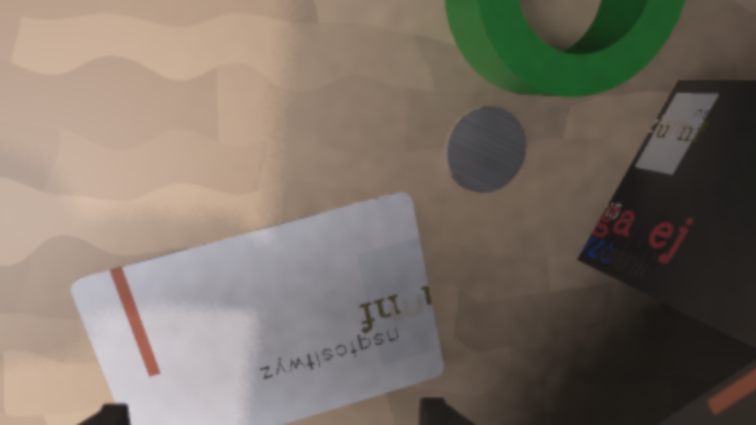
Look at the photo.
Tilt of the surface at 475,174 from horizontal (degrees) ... 0
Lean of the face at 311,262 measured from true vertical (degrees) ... 90
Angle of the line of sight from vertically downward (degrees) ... 18
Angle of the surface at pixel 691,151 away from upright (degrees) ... 0
